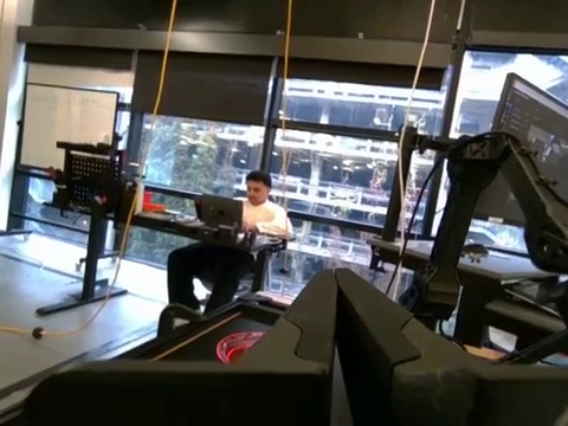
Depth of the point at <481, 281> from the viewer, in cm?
Approximately 99.2 centimeters.
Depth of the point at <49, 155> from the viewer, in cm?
Approximately 371.6 centimeters.
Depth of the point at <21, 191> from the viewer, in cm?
Approximately 385.8 centimeters.
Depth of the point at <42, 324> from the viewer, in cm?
Approximately 235.8 centimeters.
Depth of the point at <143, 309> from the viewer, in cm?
Approximately 281.5 centimeters.
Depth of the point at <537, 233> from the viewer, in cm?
Approximately 45.3 centimeters.
